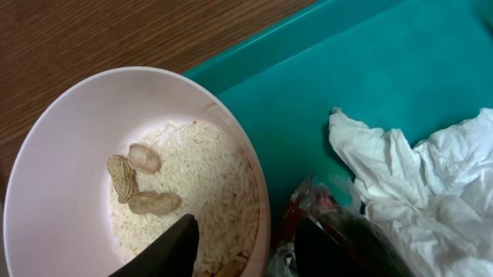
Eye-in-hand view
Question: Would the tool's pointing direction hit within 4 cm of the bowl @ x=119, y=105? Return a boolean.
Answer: False

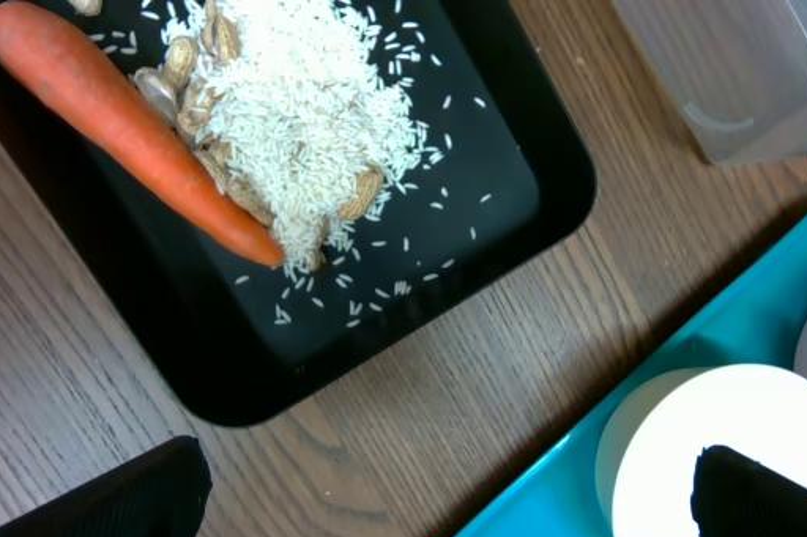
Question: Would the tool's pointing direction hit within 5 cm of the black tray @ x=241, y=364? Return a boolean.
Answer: False

